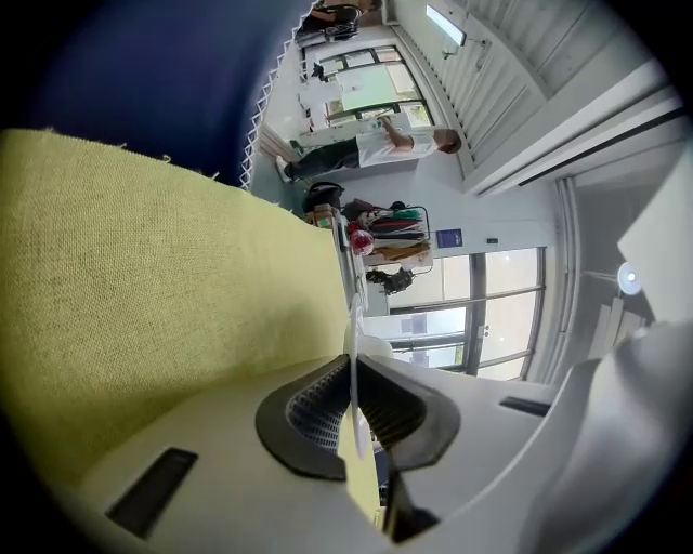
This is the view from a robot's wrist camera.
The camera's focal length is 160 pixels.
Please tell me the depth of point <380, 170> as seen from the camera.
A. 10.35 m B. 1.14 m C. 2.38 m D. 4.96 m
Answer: C. 2.38 m
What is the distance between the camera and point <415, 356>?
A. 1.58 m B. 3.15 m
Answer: B. 3.15 m
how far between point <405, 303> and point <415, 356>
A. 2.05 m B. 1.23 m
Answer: B. 1.23 m
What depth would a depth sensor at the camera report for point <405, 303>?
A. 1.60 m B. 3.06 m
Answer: B. 3.06 m
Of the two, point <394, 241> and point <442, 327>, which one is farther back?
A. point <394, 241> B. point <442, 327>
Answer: B. point <442, 327>
